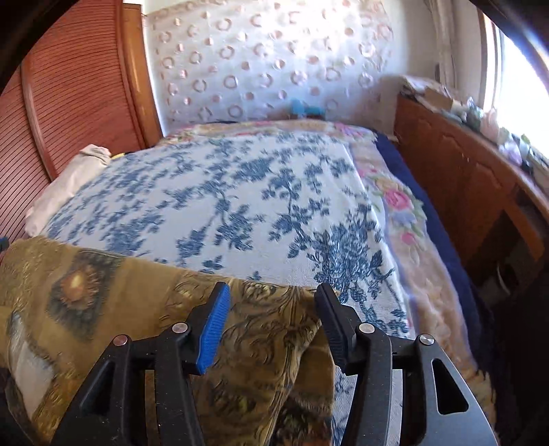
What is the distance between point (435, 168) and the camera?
1089mm

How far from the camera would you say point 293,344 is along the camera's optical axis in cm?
10.2

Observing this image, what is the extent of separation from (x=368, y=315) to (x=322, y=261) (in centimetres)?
5.9

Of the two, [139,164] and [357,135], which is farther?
[357,135]

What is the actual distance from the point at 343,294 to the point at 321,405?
0.085 m

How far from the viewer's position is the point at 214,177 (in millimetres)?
276

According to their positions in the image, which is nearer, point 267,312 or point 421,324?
point 267,312

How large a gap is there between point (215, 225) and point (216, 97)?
2.004 m

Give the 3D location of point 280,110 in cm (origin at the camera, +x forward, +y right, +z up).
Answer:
(173.4, 7.3, 114.8)

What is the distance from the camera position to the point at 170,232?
0.209 meters

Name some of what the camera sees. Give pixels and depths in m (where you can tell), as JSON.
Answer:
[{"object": "blue flower bedspread", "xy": [240, 198], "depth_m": 0.239}, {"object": "long wooden cabinet", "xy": [463, 178]}]

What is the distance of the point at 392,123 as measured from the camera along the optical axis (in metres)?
1.647

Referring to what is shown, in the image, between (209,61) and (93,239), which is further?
(209,61)

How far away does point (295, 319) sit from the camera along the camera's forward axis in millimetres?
110

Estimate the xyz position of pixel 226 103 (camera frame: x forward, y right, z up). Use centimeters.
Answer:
(170.8, -44.5, 124.0)

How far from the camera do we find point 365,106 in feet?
5.199

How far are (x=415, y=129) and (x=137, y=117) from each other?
203.0 cm

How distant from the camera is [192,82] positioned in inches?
60.89
